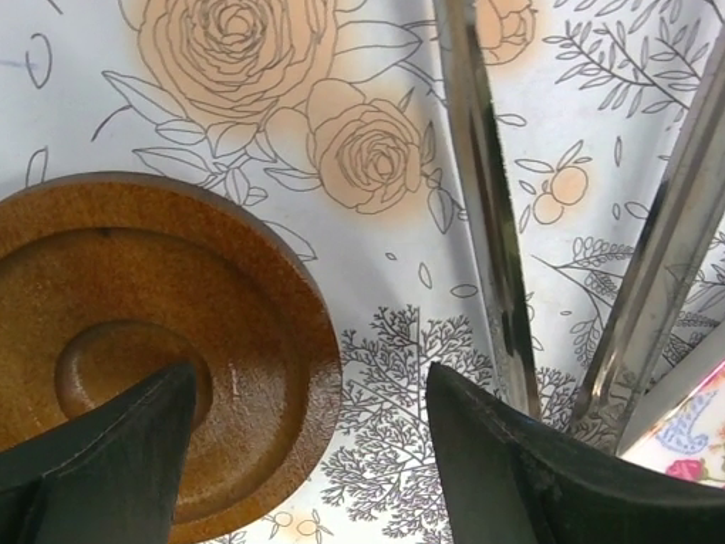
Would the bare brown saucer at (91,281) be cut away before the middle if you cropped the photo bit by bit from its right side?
no
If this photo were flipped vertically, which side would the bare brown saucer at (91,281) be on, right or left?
left
